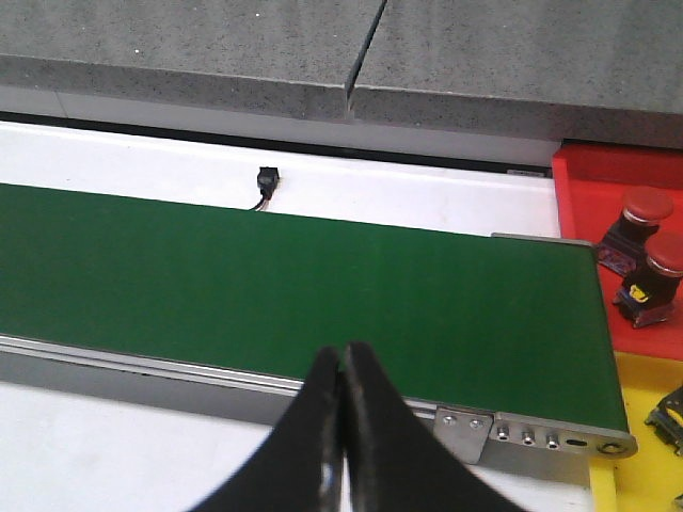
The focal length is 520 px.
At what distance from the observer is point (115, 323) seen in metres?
0.365

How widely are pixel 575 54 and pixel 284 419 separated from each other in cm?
58.9

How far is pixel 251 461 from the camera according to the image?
70 mm

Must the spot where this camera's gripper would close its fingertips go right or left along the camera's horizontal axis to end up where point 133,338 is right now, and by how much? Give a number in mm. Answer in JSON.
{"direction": "left", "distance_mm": 141}

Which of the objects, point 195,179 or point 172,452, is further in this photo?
point 195,179

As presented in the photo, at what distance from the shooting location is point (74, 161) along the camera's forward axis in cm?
61.4

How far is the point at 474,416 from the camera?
314mm

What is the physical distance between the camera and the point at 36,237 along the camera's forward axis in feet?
1.404

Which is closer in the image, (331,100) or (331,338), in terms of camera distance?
(331,338)

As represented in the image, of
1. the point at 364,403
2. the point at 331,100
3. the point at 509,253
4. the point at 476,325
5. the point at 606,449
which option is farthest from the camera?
the point at 331,100

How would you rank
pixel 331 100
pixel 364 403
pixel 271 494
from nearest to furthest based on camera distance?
pixel 271 494, pixel 364 403, pixel 331 100

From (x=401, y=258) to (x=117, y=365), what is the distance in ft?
0.697

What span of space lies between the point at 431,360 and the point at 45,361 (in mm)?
266

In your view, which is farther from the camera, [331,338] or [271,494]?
[331,338]

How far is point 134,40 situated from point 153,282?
35.9 cm

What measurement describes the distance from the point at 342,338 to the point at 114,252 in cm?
19.6

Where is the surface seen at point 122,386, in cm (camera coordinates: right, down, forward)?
(-15.6, 10.3, 38.1)

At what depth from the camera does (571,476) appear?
13.77 inches

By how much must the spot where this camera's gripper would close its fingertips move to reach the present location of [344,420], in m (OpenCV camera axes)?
(-0.002, -0.002, -0.028)

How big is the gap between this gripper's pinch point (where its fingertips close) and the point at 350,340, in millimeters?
235

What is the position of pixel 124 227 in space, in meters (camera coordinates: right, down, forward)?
(-0.175, -0.013, 0.431)

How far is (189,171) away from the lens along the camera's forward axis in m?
0.596

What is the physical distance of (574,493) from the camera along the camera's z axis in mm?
344

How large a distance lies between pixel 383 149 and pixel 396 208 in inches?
3.43

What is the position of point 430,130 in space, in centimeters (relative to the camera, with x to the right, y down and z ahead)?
(9.7, -11.9, 55.5)

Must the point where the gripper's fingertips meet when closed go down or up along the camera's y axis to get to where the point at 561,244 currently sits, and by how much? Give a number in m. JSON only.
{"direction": "up", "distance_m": 0.031}

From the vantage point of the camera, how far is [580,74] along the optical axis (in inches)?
20.91
